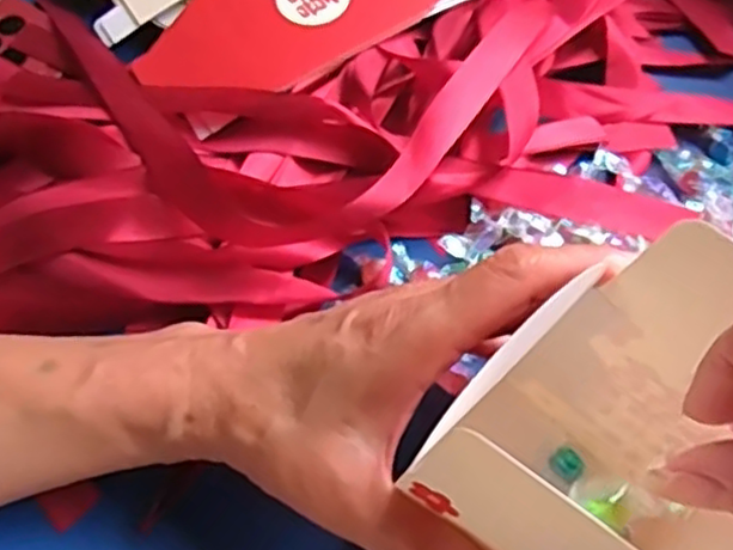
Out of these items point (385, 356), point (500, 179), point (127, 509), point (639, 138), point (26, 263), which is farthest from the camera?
point (639, 138)

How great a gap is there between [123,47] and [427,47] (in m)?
0.15

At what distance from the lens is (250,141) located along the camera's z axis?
0.36 metres

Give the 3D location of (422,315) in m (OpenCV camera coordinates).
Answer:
(0.016, 0.011, 0.228)

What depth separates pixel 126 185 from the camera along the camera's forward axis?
0.33 m

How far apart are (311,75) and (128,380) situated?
181 mm

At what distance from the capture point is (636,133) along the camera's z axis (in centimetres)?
39.2

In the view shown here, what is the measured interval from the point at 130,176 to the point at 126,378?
0.11 metres

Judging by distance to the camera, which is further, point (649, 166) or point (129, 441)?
point (649, 166)

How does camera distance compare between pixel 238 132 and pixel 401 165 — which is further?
pixel 238 132

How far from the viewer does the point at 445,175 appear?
35.1 centimetres

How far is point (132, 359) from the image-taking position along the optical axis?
0.822 feet

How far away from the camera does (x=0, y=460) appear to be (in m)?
0.24

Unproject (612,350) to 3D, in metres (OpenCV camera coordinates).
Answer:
(0.076, 0.023, 0.252)

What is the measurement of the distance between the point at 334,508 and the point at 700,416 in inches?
3.89

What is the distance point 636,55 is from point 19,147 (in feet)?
1.01

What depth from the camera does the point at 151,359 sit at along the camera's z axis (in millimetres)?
250

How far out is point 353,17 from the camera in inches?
14.92

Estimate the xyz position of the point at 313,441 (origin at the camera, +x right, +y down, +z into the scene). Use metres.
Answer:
(-0.015, 0.048, 0.229)

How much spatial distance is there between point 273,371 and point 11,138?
175mm

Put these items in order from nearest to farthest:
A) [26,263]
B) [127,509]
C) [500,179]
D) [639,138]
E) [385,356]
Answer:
[385,356]
[127,509]
[26,263]
[500,179]
[639,138]

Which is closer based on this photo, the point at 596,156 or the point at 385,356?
the point at 385,356

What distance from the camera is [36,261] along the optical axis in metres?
0.32
